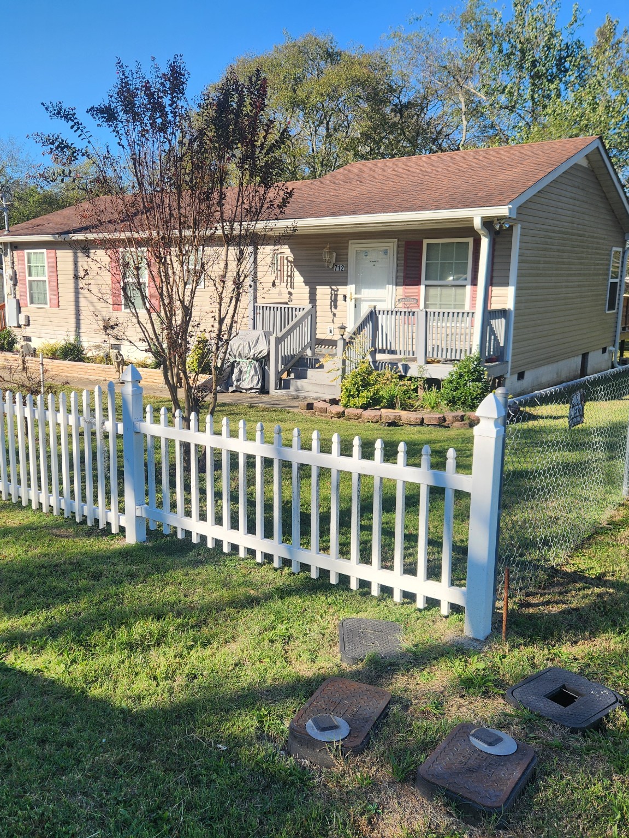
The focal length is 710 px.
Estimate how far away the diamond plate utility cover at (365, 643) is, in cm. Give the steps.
Opposite edges: (339, 640), (400, 640)
True size ≈ 34.2 cm
Apparent size = 400 - 339 = 61 px
Distance = focal length * true size / apparent size = 710 * 34.2 / 61 = 398.1 cm
